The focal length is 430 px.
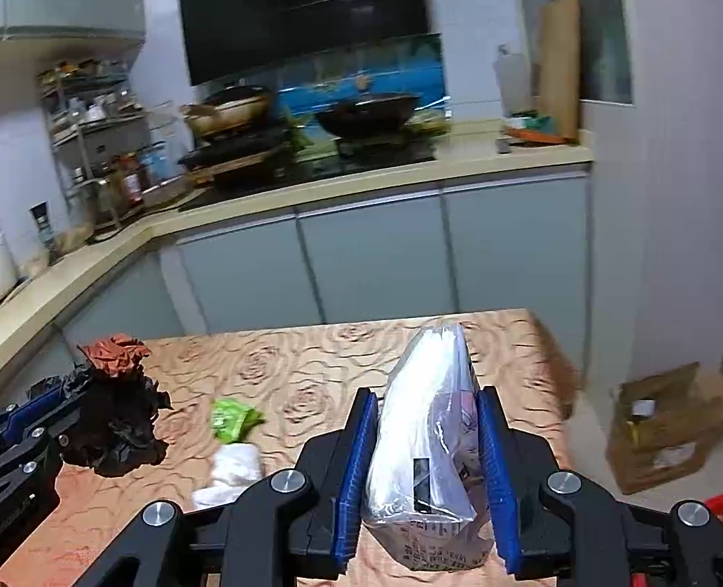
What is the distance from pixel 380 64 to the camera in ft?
4.456

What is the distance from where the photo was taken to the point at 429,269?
1083 mm

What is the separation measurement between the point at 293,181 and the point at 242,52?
59.8 centimetres

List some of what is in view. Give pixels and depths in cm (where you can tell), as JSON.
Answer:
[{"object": "clear plastic bag", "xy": [431, 454]}, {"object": "white wad", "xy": [231, 471], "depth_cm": 34.0}, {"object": "green wrapper", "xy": [235, 419], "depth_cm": 42.4}, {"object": "cardboard box", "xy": [669, 433], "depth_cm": 75.7}]

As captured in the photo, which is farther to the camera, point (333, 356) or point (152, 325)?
point (152, 325)

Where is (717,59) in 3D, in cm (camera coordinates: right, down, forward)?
(67.4, -47.5, 53.2)

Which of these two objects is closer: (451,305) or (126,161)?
(451,305)

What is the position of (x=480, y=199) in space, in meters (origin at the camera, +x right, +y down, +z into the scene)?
(0.284, -0.227, 0.995)

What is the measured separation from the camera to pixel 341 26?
1.223 m

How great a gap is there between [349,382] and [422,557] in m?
0.383

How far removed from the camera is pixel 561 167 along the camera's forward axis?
0.937 metres

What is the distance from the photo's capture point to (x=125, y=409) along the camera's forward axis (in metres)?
0.194

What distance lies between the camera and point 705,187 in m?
0.654

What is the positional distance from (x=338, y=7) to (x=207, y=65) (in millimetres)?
490

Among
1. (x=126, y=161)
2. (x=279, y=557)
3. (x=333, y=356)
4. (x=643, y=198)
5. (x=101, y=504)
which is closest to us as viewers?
(x=279, y=557)

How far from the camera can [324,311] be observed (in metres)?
1.163

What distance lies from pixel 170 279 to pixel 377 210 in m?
0.630

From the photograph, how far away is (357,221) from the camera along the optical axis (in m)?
1.046
